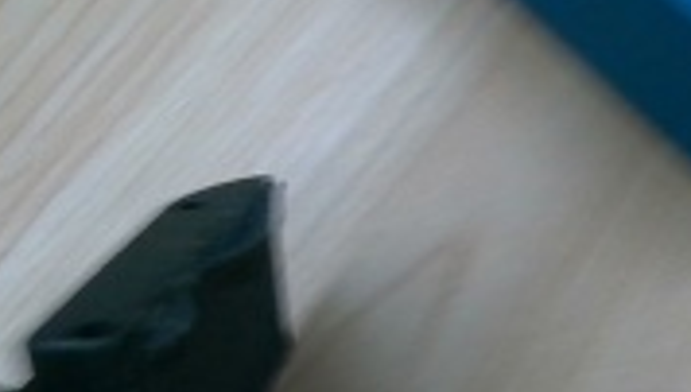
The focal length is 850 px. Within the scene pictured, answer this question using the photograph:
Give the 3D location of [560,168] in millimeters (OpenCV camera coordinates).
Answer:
(30, -4, 114)

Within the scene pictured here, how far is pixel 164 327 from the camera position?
0.072 m

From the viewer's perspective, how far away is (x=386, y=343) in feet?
0.353

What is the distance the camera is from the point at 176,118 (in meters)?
0.127

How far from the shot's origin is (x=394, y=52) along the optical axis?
0.413 feet

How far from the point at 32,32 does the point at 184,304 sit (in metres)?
0.077

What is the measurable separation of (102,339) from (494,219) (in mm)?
58

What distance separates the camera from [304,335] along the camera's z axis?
0.110 meters

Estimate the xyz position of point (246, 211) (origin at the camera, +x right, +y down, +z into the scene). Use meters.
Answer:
(-0.010, 0.002, 0.090)

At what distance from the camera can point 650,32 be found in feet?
0.318

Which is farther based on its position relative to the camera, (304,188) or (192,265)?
(304,188)

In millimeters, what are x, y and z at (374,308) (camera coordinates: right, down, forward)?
(4, 15, 110)

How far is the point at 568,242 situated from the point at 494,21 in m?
0.037

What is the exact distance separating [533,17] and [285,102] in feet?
0.125

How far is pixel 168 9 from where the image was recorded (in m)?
0.135

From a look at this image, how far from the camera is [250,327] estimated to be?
0.284ft

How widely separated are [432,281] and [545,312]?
0.015 meters

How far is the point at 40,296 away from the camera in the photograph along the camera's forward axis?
4.66 inches
